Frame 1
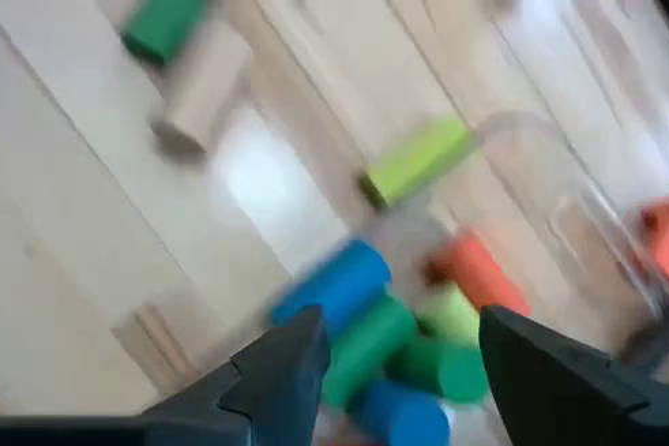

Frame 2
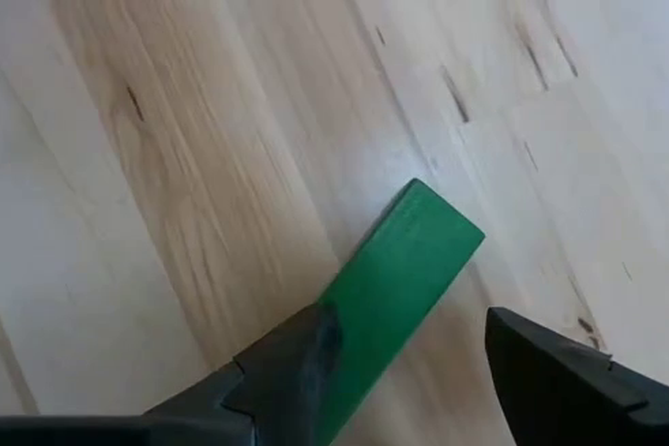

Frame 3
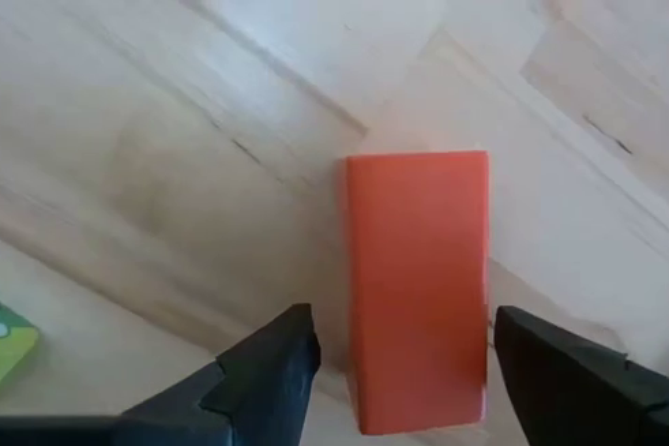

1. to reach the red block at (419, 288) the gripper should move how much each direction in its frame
right: 0.0 cm; up: 1.4 cm; back: 0.9 cm
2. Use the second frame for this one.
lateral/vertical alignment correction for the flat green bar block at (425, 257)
right: 0.3 cm; up: 1.4 cm
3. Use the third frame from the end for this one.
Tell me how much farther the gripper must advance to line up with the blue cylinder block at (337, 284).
10.7 cm
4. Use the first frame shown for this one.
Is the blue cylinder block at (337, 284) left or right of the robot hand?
left
